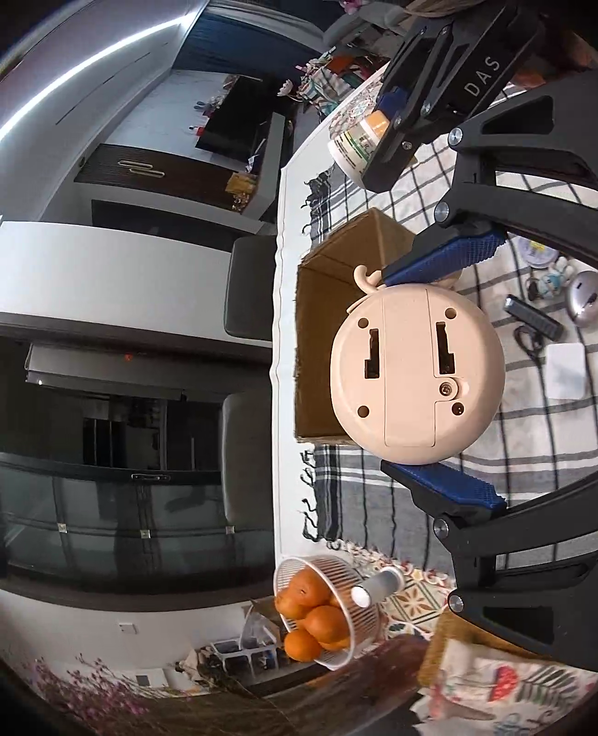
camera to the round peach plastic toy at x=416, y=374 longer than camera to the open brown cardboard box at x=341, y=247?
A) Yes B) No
B
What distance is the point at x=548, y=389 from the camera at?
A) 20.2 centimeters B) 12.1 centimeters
A
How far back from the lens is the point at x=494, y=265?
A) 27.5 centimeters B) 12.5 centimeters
A
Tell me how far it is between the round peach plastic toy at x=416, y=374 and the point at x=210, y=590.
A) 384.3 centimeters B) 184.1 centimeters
B
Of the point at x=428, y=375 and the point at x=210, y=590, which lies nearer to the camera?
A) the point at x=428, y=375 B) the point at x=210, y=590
A
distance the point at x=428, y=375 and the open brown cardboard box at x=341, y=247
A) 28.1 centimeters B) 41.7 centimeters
A
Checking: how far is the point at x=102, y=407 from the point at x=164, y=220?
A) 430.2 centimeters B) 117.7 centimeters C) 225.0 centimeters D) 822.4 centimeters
C
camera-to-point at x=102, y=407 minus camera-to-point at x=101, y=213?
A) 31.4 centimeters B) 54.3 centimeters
B
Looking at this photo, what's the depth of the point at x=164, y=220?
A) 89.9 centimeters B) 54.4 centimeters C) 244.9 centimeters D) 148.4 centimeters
C
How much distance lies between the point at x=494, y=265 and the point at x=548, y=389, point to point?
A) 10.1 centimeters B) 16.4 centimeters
B
